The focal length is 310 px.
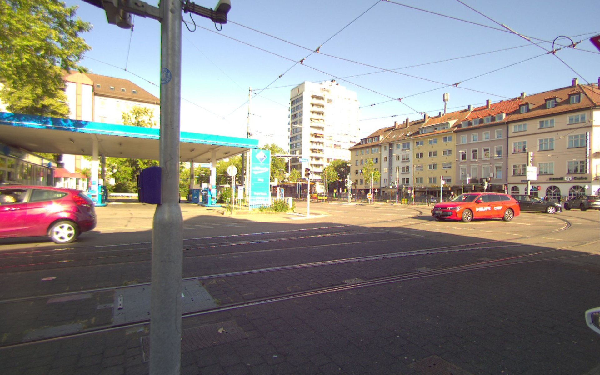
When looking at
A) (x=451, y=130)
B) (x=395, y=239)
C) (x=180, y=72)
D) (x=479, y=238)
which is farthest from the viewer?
(x=451, y=130)

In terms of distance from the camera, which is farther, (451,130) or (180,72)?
(451,130)

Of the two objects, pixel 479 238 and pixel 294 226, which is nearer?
pixel 479 238

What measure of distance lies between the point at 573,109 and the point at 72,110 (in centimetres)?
7690

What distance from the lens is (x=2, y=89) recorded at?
42358 mm

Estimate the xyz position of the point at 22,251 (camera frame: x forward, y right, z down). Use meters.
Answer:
(6.36, -5.77, 1.22)

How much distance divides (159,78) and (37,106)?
5980 cm

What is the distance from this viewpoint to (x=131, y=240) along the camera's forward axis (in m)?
7.98

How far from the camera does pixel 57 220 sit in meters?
7.80

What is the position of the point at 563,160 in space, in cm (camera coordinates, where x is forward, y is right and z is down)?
(4777, 4052, -435)

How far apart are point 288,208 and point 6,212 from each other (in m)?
14.5

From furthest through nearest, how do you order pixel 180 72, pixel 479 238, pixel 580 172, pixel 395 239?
pixel 580 172 > pixel 479 238 > pixel 395 239 > pixel 180 72

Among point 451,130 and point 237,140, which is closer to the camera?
point 237,140

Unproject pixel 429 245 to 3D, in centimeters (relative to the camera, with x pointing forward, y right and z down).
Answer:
(795, 329, 138)

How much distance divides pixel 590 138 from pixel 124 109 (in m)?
75.5

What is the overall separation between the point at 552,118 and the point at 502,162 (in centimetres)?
960

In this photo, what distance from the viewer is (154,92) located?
1.62 m

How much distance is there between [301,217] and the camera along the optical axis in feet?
53.1

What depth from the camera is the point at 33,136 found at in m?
21.8

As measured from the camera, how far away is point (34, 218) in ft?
24.8

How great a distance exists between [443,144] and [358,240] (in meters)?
64.8

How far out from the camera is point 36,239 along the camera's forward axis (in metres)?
8.28

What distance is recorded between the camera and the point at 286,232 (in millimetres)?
9794
